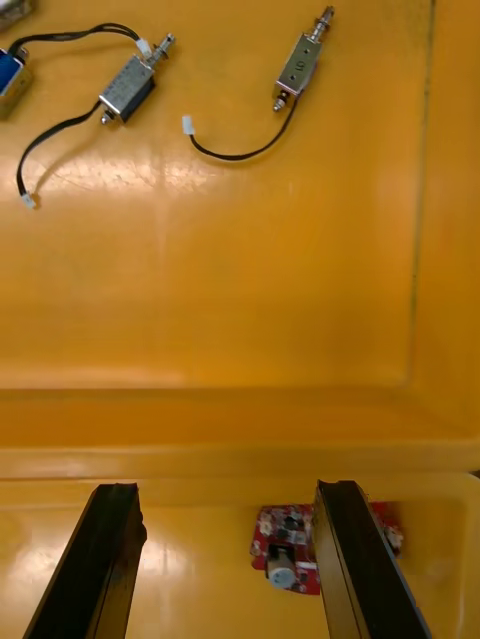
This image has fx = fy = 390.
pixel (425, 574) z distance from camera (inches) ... 8.8
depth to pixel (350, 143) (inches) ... 8.8
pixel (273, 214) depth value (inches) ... 8.9
